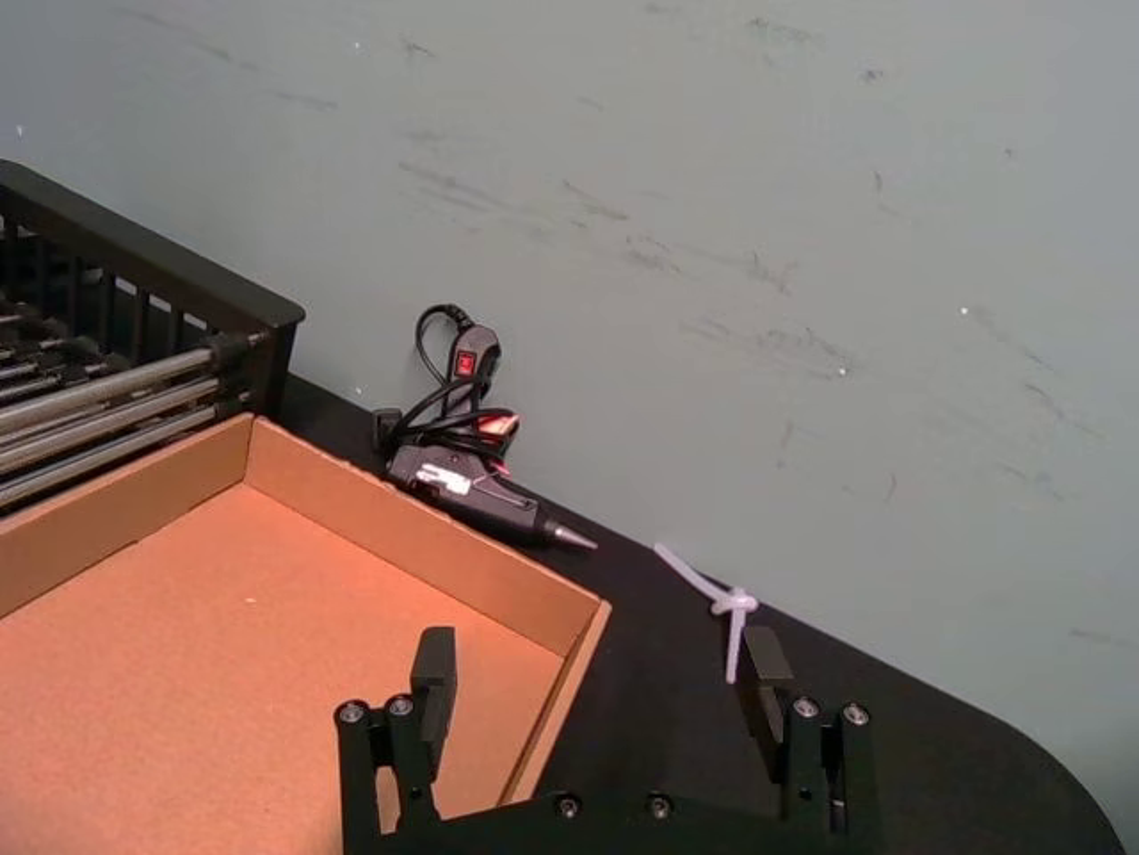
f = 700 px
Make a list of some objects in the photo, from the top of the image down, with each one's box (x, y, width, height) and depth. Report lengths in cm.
black plastic crate: [0, 160, 304, 257]; 35.3 cm
black glue gun: [374, 305, 222, 244]; 38.9 cm
metal rod: [0, 347, 212, 91]; 24.7 cm
metal rod: [0, 378, 219, 98]; 25.4 cm
metal rod: [0, 404, 215, 105]; 25.6 cm
cardboard box: [0, 417, 609, 438]; 27.2 cm
white zip tie: [653, 543, 105, 141]; 38.7 cm

